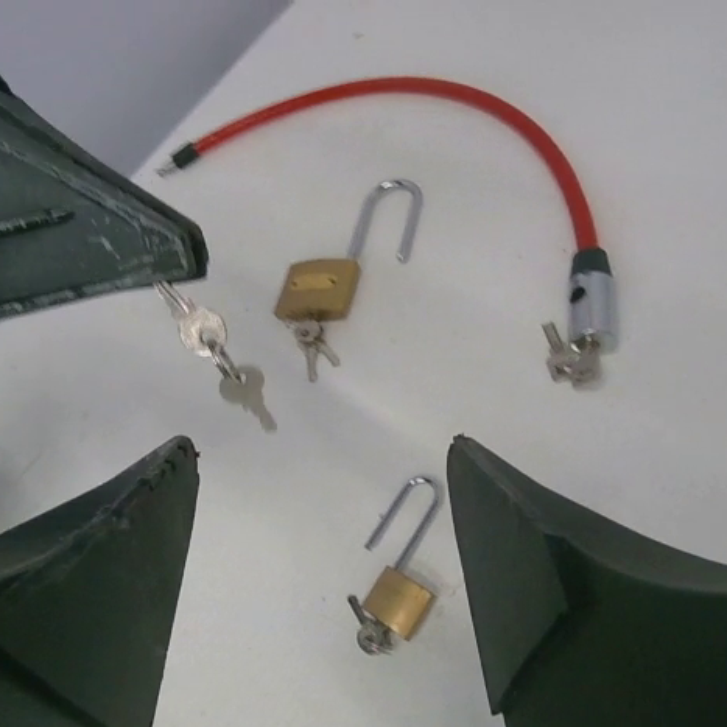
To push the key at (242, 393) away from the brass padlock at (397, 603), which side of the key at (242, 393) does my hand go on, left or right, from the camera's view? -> right
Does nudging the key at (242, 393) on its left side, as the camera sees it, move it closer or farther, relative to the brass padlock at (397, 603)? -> closer
